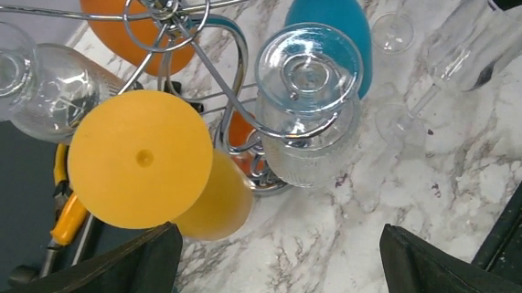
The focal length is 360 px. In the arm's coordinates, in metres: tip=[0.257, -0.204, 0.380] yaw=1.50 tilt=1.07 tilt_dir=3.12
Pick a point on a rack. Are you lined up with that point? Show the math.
Rack: pixel (179, 20)
Going straight down, the gripper lands at: (313, 253)
Offset right in the image ≈ -0.070 m
Offset up in the image ≈ 0.136 m
Image right, in the arm's axes = (cos(yaw), sin(yaw)) = (cos(1.50), sin(1.50)) = (0.071, 0.997)
Image up, in the arm's axes = (-sin(yaw), cos(yaw)) = (-0.997, 0.071)
Move = offset right * image right + offset up * image up = -0.070 * (0.071, 0.997) + 0.136 * (-0.997, 0.071) = (-0.141, -0.060) m
New position = tip + move = (0.257, -0.204) + (-0.141, -0.060) = (0.116, -0.264) m
Length of the move = sqrt((-0.141)^2 + (-0.060)^2) = 0.153 m
Lined up (within 0.02 m)? 0.153 >= 0.02, so no
